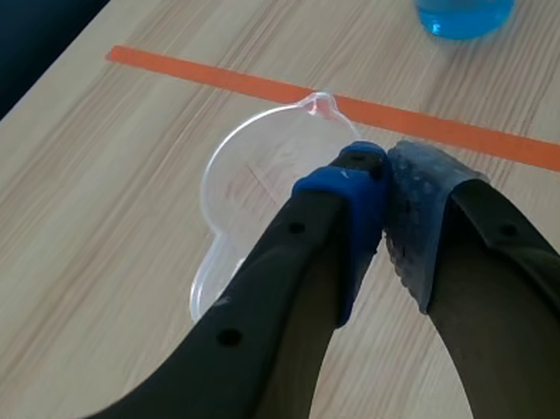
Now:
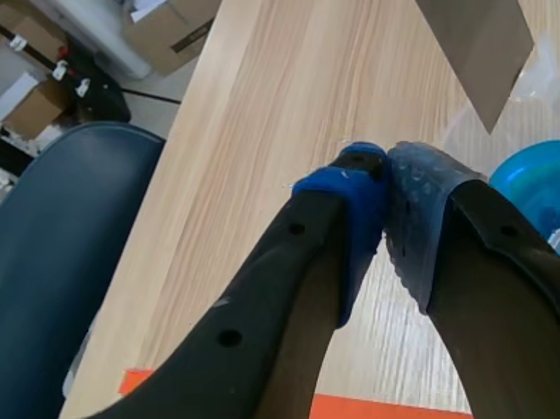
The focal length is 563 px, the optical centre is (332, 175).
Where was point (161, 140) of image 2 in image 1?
out of view
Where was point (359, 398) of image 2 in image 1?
[285, 83]
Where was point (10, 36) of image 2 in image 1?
out of view
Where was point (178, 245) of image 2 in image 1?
out of view
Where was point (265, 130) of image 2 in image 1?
out of view
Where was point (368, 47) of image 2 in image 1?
out of view
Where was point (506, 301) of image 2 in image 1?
on the gripper
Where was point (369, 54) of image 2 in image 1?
out of view
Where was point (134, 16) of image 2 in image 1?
out of view
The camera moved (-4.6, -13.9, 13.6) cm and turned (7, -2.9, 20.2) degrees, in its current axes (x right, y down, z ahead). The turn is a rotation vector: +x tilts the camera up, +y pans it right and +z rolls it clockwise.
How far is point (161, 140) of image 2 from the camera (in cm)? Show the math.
In image 1: out of view, so can't triangulate
Depth by eye ≈ 59.4 cm
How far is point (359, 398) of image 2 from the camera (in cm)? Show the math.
In image 1: (285, 83)
Lens distortion: small
With the camera's turn undone = (285, 83) rotated by (-7, 2.9, -20.2) degrees = (297, 168)
Disparity in y = 168 - 398 = -230 px
Pixels from centre = 168 - 175 = -7 px
Depth = (focal length * move down - pixels from centre * move ahead) / disparity = (563 * (-13.9) - (-7) * 13.6) / (-230) = (-7825.7 - (-95.2)) / (-230) = -7730.5 / (-230) = 33.6 cm
